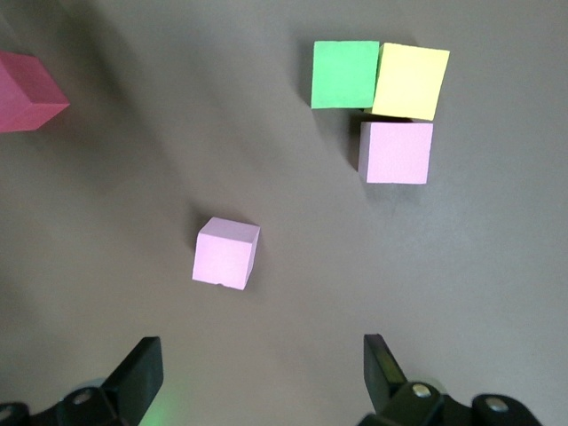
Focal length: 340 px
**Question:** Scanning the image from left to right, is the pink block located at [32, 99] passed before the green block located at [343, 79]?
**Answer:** yes

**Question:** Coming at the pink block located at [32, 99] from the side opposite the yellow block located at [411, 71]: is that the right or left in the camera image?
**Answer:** left

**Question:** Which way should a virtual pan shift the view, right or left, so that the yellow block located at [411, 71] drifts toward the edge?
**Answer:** left

